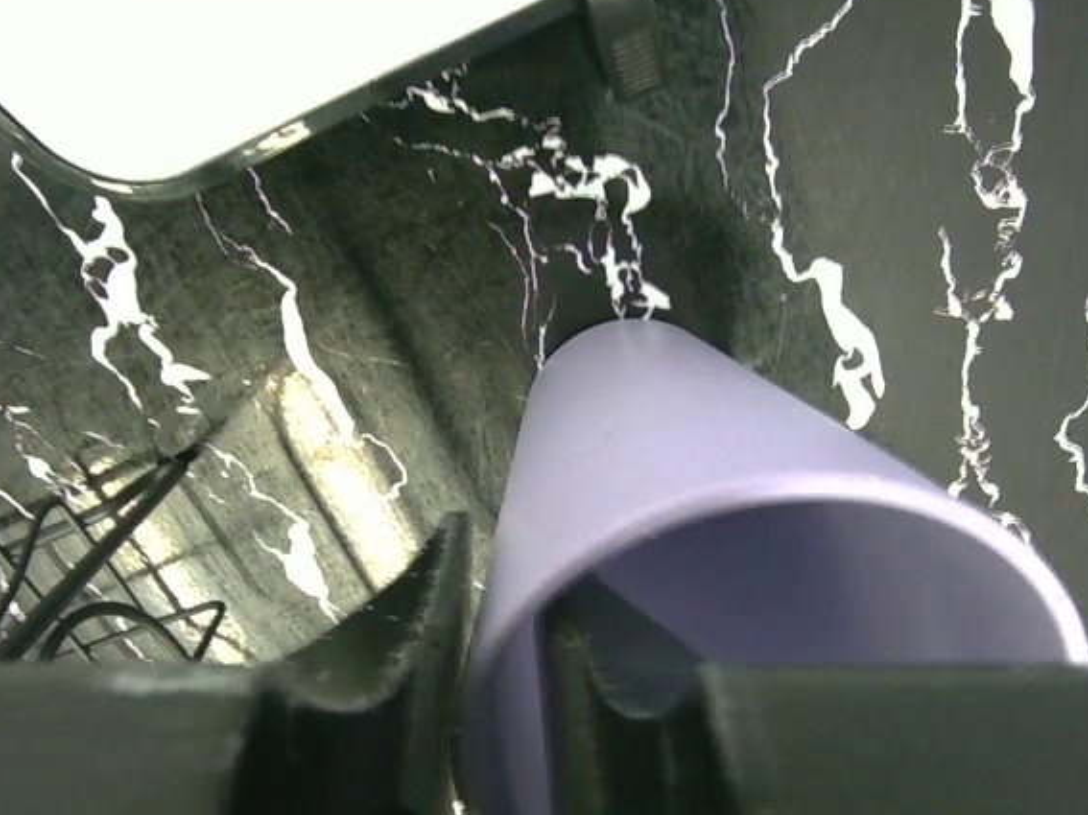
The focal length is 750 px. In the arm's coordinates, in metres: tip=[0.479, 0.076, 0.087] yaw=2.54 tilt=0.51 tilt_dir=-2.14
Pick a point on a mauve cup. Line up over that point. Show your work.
Mauve cup: pixel (678, 480)
Where the gripper would land: (499, 537)
Error right in the picture: about 0.025 m
Error up in the picture: about 0.031 m
Picture right, in the arm's axes = (cos(yaw), sin(yaw)) = (cos(2.54), sin(2.54)) = (-0.824, 0.566)
Picture up, in the arm's axes = (-sin(yaw), cos(yaw)) = (-0.566, -0.824)
Move = error right * picture right + error up * picture up = 0.025 * (-0.824, 0.566) + 0.031 * (-0.566, -0.824) = (-0.038, -0.011) m
Target = tip + move = (0.479, 0.076) + (-0.038, -0.011) = (0.441, 0.065) m
Length of the move = sqrt((-0.038)^2 + (-0.011)^2) = 0.040 m
Lined up to begin with (within 0.02 m)? 0.040 >= 0.02, so no
